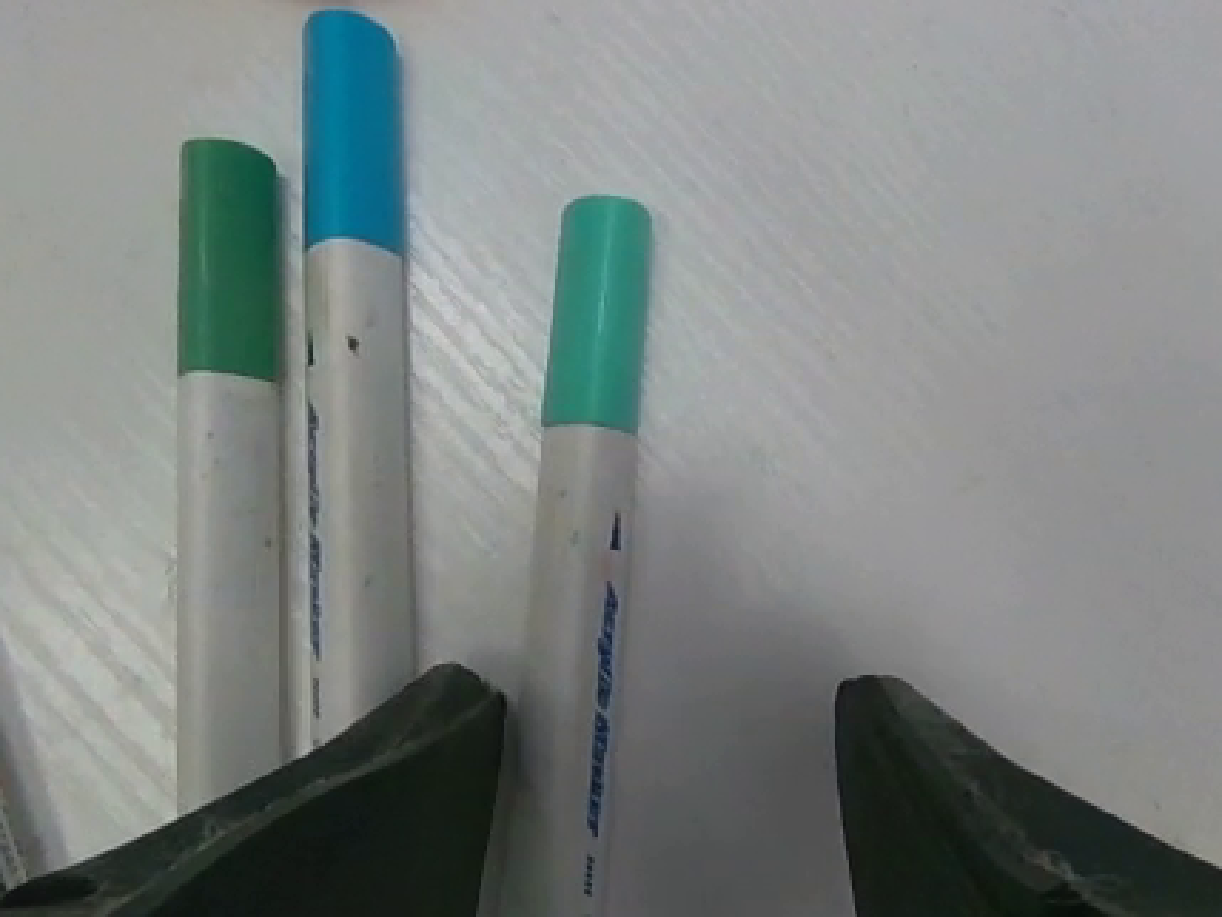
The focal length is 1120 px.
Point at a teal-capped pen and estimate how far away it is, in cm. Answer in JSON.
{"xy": [576, 679], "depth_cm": 15.0}
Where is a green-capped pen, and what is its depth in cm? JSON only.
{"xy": [229, 479], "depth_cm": 14.3}
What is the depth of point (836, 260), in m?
0.156
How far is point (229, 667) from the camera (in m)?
0.146
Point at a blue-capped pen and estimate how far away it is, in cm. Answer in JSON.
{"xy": [348, 365], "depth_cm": 14.4}
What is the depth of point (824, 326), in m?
0.156
